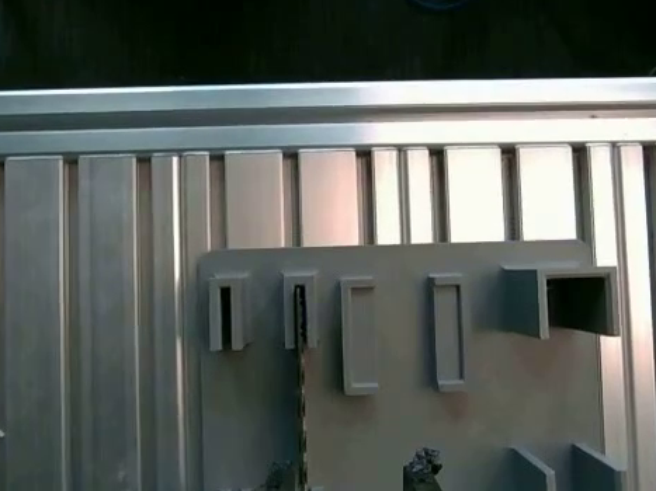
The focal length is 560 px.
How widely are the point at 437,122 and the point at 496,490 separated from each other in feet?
0.65

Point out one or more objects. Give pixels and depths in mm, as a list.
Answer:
- grey holder block (478, 434): 294 mm

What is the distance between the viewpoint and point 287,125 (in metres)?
0.30

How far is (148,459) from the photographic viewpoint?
28.9 cm

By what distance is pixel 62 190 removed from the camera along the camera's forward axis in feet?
0.96

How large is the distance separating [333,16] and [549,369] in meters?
0.98

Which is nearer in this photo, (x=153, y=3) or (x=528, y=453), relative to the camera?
(x=528, y=453)

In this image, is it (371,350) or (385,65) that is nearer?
(371,350)

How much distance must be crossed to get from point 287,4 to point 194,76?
0.24 metres

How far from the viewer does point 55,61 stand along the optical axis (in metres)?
1.07

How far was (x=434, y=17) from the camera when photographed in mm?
1127

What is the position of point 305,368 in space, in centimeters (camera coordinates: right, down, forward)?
(-1.2, 6.4, 28.9)

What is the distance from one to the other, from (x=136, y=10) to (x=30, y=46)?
22.3 cm

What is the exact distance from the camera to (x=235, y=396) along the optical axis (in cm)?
28.8

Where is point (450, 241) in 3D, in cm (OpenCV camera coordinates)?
(6.5, -0.2, 29.9)

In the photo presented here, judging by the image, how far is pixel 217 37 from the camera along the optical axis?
1.09m

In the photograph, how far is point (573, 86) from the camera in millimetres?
311

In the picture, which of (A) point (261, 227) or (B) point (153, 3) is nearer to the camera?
(A) point (261, 227)
